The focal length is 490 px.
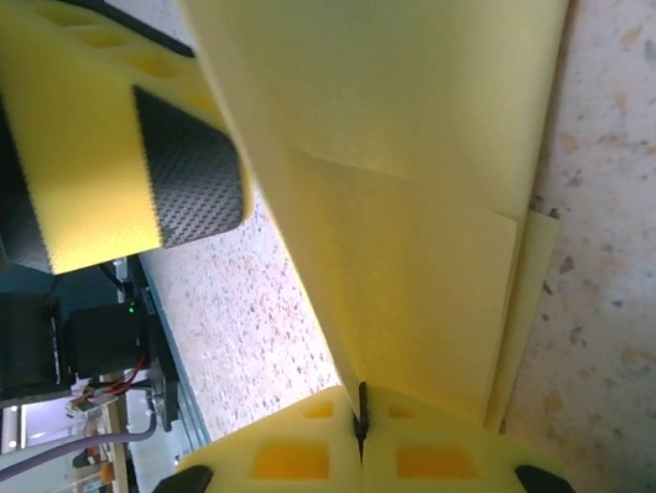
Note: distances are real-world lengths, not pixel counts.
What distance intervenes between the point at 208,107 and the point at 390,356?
58 mm

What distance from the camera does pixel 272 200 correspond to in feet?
0.293

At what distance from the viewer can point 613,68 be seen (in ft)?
0.197

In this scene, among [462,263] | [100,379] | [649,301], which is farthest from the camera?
[100,379]

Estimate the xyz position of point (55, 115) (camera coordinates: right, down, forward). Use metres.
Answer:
(-0.049, -0.024, 0.089)

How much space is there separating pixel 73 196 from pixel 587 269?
0.092m

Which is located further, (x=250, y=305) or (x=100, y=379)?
(x=100, y=379)

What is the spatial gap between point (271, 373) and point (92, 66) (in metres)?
0.137

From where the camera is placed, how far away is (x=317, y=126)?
0.092 m

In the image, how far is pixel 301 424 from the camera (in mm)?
75

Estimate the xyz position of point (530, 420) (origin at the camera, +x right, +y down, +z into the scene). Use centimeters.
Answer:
(3.4, 2.9, 8.0)

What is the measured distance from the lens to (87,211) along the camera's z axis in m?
0.096

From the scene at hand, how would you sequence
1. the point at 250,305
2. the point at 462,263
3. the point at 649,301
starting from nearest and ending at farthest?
the point at 649,301, the point at 462,263, the point at 250,305

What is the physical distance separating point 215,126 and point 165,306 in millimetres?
356

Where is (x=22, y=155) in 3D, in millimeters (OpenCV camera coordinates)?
(-59, -18, 97)

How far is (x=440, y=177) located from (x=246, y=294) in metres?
0.142

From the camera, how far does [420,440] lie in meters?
0.071

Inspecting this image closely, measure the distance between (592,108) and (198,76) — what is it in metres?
0.067

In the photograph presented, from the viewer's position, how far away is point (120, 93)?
0.081 meters

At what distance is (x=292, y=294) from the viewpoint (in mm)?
164

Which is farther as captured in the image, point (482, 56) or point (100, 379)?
point (100, 379)

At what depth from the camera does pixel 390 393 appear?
0.086 m
